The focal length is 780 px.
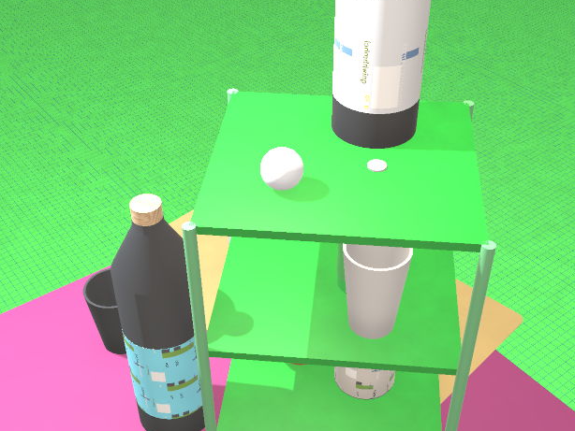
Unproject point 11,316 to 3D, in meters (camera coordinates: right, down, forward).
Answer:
(-0.372, 0.137, 1.063)

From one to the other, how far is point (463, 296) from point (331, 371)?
23.7 centimetres

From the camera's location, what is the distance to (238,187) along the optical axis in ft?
2.399

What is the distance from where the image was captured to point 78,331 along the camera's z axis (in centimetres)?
104.0

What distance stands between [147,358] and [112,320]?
0.156 meters

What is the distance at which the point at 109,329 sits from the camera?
0.971 metres

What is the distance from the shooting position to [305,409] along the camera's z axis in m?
0.924

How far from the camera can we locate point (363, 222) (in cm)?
69.0

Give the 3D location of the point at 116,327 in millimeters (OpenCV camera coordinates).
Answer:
(-211, 139, 968)

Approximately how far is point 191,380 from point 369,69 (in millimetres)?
385

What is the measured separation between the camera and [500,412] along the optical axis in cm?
93.0

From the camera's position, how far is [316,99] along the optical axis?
2.819 feet

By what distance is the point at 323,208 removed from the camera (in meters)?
0.706

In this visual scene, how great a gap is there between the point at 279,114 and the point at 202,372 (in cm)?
28.1

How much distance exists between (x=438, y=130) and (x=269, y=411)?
0.383 m

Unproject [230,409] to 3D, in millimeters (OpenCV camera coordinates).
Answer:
(-67, 230, 926)

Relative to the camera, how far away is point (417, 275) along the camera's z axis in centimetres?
87.1
